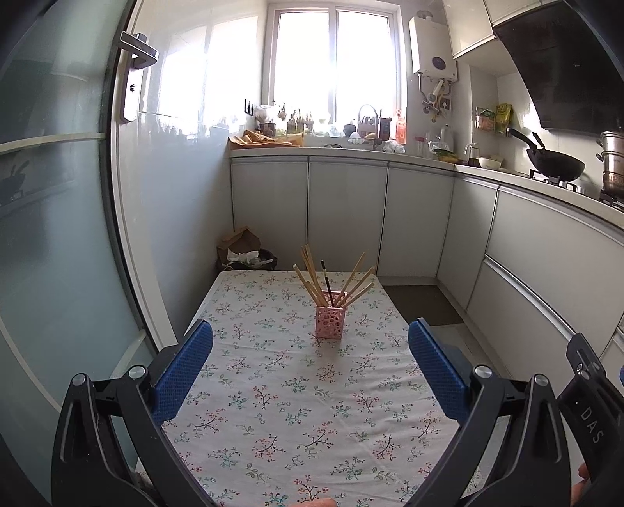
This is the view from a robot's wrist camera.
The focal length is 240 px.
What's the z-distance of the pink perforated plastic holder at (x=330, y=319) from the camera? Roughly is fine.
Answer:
About 56 cm.
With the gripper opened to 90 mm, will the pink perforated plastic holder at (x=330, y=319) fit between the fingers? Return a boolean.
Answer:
True
